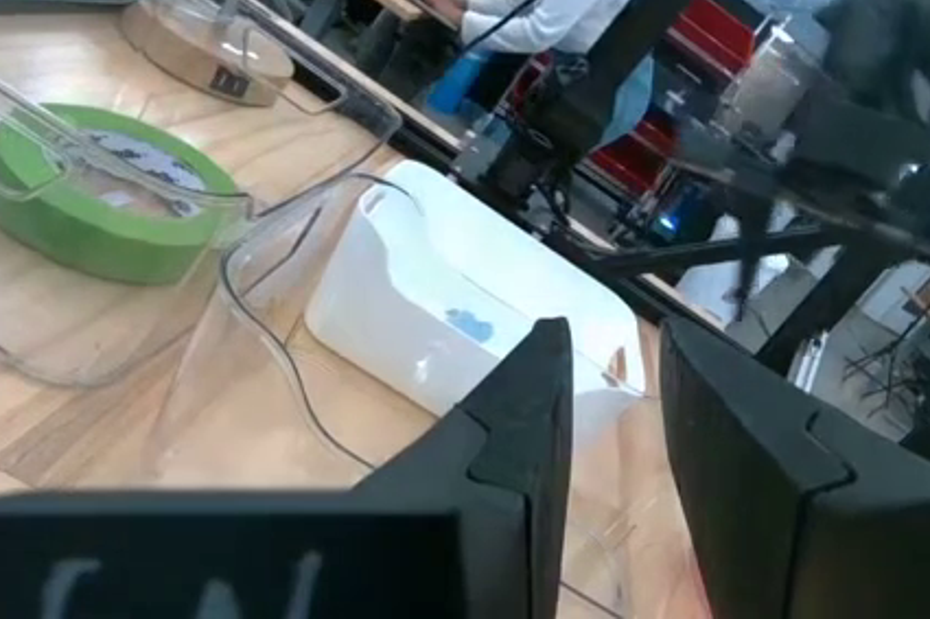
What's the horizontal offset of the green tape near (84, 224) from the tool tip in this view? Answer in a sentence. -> The left/right displacement of the green tape near (84, 224) relative to the tool tip is 22.8 centimetres to the left.
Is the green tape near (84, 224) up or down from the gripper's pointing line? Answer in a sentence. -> For pointing at the green tape near (84, 224), the required vertical shift in the tool frame is down.
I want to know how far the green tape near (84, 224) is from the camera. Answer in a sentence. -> The picture puts the green tape near (84, 224) at a depth of 32.4 centimetres.
